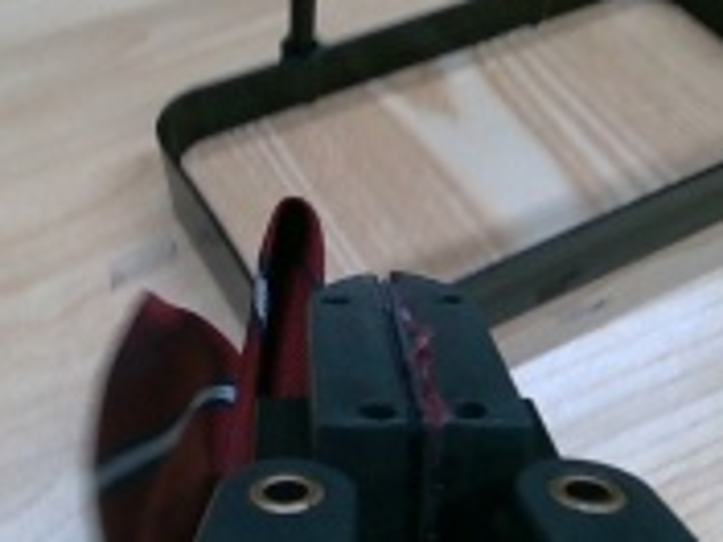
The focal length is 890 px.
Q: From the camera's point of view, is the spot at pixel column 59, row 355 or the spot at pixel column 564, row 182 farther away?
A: My answer is the spot at pixel column 564, row 182.
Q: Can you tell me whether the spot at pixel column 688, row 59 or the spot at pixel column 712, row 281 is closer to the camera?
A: The nearer one is the spot at pixel column 712, row 281.
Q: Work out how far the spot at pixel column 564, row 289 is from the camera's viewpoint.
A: Roughly 25.4 centimeters.
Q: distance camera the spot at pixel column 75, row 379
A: Depth: 22.9 centimeters.
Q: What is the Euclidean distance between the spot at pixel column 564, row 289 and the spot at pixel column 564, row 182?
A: ~3.7 centimeters
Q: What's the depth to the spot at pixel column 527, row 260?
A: About 22.9 centimeters.
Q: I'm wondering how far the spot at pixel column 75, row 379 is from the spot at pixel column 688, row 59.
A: roughly 22.6 centimeters
